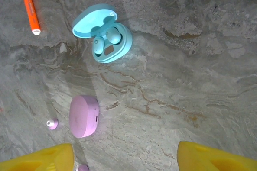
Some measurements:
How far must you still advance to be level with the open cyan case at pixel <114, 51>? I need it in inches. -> 5.1 in
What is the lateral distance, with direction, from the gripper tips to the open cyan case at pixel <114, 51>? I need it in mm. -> left 11 mm
